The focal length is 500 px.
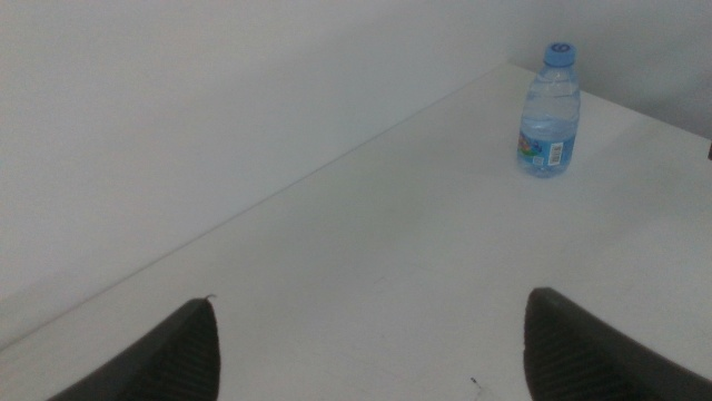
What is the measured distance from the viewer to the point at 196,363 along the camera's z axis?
10.2cm

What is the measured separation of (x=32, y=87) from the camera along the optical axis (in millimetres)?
438

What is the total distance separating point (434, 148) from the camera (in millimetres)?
698

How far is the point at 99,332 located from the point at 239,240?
18.0cm

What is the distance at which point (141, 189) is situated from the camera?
0.55 m

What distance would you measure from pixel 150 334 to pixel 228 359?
1.430 feet

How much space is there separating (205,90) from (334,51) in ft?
0.54

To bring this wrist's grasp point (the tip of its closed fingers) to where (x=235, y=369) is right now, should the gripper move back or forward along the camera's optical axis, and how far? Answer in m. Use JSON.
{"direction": "forward", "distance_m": 0.374}

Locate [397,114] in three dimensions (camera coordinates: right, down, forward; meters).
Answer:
(0.053, -0.131, 0.739)

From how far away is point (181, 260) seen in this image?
611 millimetres

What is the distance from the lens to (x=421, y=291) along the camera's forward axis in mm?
528

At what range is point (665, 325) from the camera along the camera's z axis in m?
0.46

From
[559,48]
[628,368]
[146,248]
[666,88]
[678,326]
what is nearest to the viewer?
[628,368]

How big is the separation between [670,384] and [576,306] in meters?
0.03

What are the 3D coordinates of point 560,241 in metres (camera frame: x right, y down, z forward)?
(0.216, 0.041, 0.550)

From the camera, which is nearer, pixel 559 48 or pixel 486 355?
pixel 486 355

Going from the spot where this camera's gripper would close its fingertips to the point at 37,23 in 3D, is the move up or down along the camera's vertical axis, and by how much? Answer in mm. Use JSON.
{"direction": "up", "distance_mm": 176}

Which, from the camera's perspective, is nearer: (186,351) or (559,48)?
(186,351)

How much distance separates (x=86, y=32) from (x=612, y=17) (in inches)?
29.68

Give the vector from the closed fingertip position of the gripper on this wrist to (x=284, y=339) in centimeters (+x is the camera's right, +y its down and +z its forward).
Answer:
(-8.2, 10.9, 39.1)

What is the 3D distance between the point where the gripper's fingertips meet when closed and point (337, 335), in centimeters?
39.9

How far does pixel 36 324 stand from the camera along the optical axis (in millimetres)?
561

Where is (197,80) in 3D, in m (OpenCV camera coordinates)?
(-0.171, -0.127, 0.525)

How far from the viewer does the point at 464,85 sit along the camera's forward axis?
0.80 m

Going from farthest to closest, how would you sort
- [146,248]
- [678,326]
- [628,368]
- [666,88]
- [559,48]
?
[666,88] → [146,248] → [559,48] → [678,326] → [628,368]

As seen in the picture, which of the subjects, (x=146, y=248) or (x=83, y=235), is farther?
(x=146, y=248)

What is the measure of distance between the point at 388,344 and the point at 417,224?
16.2 centimetres
